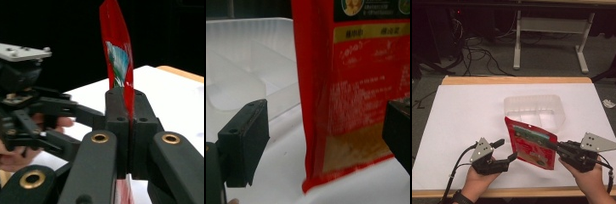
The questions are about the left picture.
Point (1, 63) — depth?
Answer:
22.1 centimetres
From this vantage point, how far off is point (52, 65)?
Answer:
116.9 centimetres
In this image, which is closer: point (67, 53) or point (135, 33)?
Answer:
point (67, 53)
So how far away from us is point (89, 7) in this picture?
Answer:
118.0 centimetres
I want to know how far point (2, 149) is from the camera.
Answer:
23.3 centimetres
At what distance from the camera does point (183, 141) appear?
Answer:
7.0 centimetres
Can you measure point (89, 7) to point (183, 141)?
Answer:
124.3 centimetres
